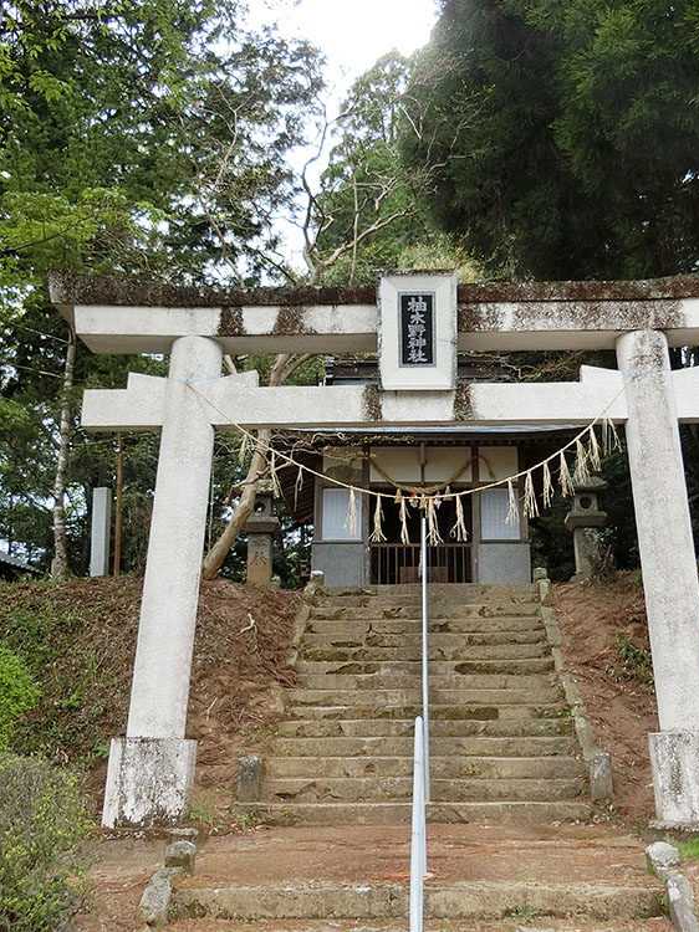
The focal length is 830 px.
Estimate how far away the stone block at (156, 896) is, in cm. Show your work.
Endpoints: (166, 865), (148, 928)
Real size ≈ 35.5 cm
Apparent size = √((166 - 148)² + (928 - 865)²) = 66 px
Depth = focal length · real size / apparent size = 830 · 35.5 / 66 = 446.4 cm
